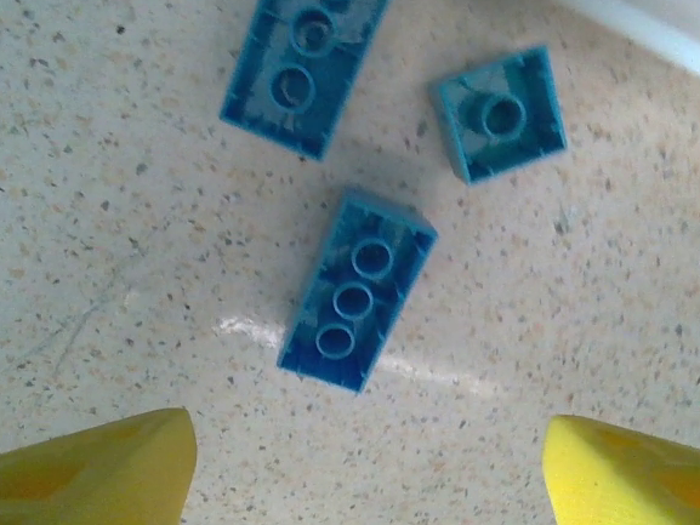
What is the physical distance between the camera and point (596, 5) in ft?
0.390

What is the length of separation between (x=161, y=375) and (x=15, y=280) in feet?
0.205

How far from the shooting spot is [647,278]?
0.180m

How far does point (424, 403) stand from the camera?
19.7 centimetres

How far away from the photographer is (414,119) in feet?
0.515

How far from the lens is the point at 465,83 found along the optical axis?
5.41 inches

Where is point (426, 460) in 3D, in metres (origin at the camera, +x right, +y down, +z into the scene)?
(0.034, 0.088, 0.207)

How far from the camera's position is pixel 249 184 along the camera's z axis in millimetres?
163

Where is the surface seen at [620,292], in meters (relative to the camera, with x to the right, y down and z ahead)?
(0.107, 0.012, 0.182)

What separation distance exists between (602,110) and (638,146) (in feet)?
0.064

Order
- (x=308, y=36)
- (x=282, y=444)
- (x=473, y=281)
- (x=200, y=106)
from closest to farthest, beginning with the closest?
1. (x=308, y=36)
2. (x=200, y=106)
3. (x=473, y=281)
4. (x=282, y=444)

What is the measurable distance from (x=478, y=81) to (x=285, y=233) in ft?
0.265

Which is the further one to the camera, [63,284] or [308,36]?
[63,284]

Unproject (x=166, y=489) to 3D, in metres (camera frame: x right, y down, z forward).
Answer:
(-0.032, 0.040, 0.083)

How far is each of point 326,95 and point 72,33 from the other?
0.082 m

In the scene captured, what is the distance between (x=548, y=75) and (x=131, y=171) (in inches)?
5.31

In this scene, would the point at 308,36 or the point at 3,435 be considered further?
the point at 3,435

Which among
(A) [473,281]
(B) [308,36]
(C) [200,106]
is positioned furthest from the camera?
(A) [473,281]

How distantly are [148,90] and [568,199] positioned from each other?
14.8 centimetres

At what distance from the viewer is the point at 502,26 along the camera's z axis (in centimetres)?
14.8

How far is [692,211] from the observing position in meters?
0.171

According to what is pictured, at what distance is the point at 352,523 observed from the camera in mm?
219

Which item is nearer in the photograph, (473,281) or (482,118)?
(482,118)
